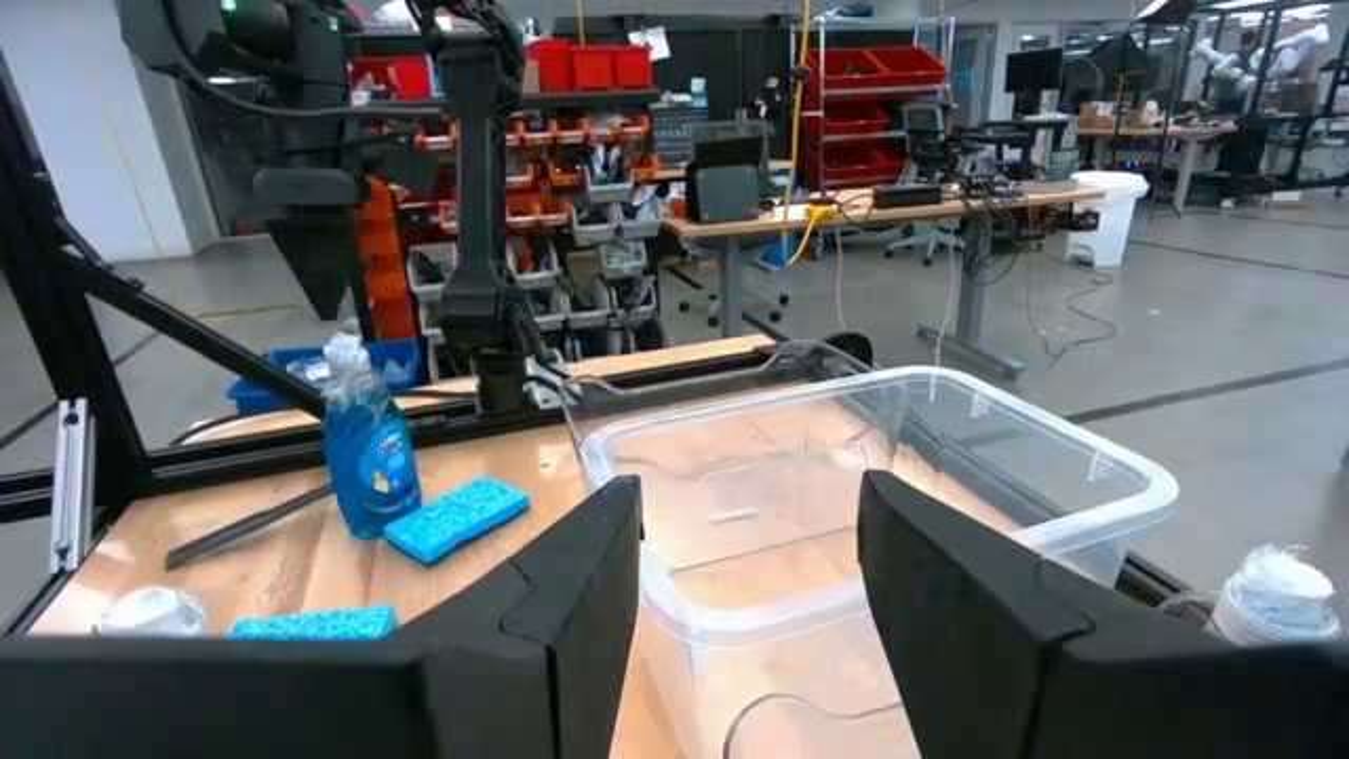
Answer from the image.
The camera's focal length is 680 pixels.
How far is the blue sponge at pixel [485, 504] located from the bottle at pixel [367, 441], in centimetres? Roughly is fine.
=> roughly 11cm
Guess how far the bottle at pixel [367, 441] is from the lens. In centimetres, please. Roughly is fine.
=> roughly 54cm
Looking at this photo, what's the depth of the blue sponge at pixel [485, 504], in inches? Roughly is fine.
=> roughly 23in
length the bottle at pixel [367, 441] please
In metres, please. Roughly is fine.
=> roughly 0.16m
